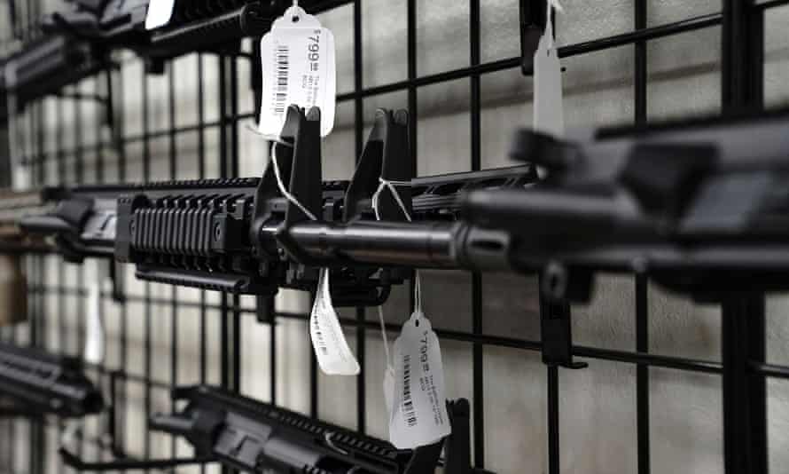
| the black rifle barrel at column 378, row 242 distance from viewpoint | 57 centimeters. |
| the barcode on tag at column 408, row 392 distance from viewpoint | 66 centimeters. |
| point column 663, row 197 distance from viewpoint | 43 centimeters. |
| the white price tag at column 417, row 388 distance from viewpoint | 66 centimeters. |
